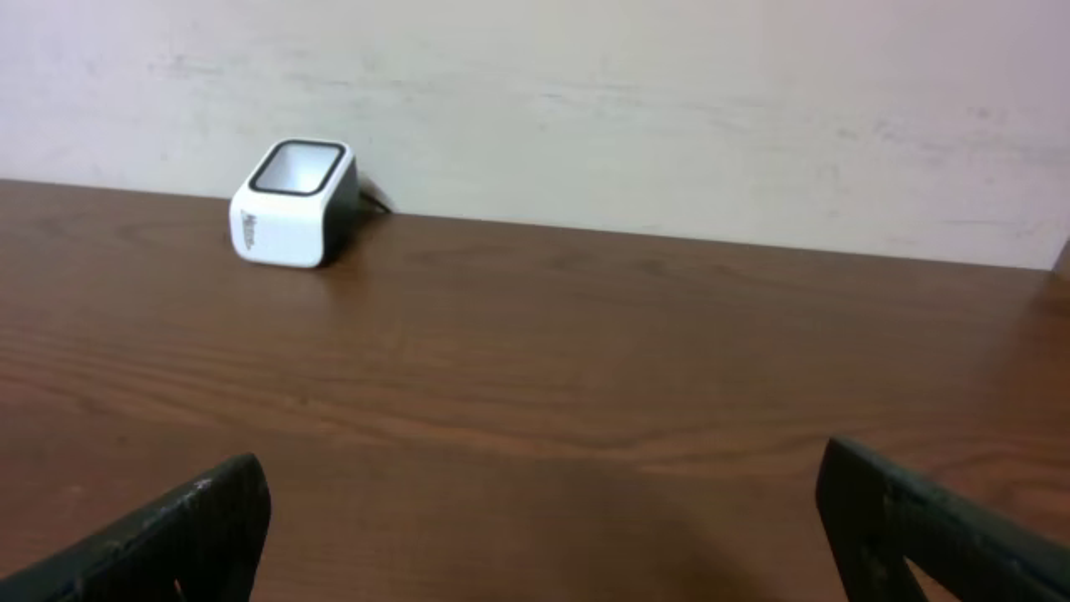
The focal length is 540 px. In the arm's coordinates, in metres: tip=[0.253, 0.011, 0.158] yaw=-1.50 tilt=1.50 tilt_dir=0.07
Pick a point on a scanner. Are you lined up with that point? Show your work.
Scanner: at (296, 203)
Going straight down, the gripper lands: below the picture
Offset right in the picture ≈ -0.202 m
Offset up in the picture ≈ 0.385 m
Picture right, in the arm's axes = (cos(yaw), sin(yaw)) = (cos(-1.50), sin(-1.50)) = (0.071, -0.997)
Picture up, in the arm's axes = (-sin(yaw), cos(yaw)) = (0.997, 0.071)
Move = offset right × picture right + offset up × picture up = -0.202 × (0.071, -0.997) + 0.385 × (0.997, 0.071) = (0.370, 0.229) m
Target = tip + move = (0.253, 0.011) + (0.370, 0.229) = (0.623, 0.240) m
Distance to move = √(0.370² + 0.229²) = 0.435 m
Lined up (within 0.02 m)? 0.435 ≥ 0.02, so no
